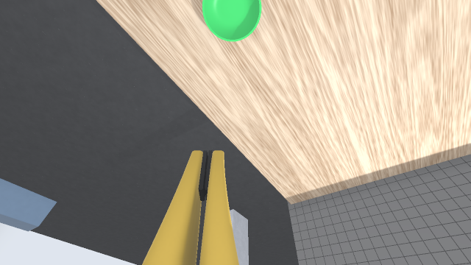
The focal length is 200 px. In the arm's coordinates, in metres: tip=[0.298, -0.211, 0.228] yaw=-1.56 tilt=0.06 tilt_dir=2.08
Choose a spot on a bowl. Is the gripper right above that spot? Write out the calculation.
Bowl: at (232, 18)
Going straight down, the gripper lands at: (232, 17)
Gap right in the picture ≈ 0.000 m
Gap up in the picture ≈ -0.001 m
Picture right, in the arm's axes = (cos(yaw), sin(yaw)) = (cos(-1.56), sin(-1.56)) = (0.011, -1.000)
Picture up, in the arm's axes = (-sin(yaw), cos(yaw)) = (1.000, 0.011)
Move = gap right × picture right + gap up × picture up = 0.000 × (0.011, -1.000) + (-0.001) × (1.000, 0.011) = (-0.001, 0.000) m
Target = tip + move = (0.298, -0.211) + (-0.001, 0.000) = (0.297, -0.211) m
Length of the move = √((-0.001)² + 0.000²) = 0.001 m
Lined up (within 0.02 m)? 0.001 < 0.02, so yes
